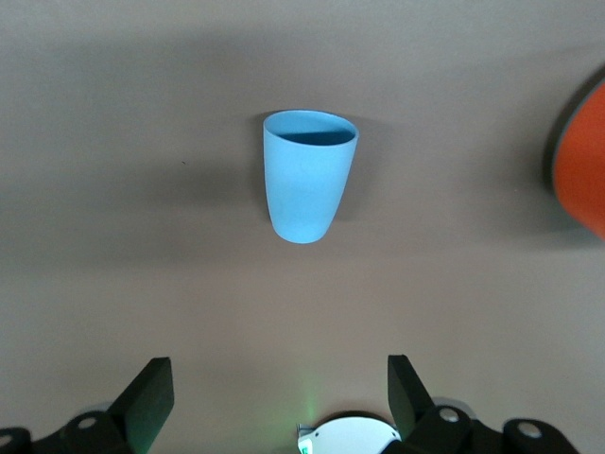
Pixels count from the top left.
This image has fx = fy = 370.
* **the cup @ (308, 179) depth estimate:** 29.7 cm
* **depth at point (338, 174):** 30.3 cm
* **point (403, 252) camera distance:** 41.4 cm
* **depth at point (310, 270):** 43.3 cm
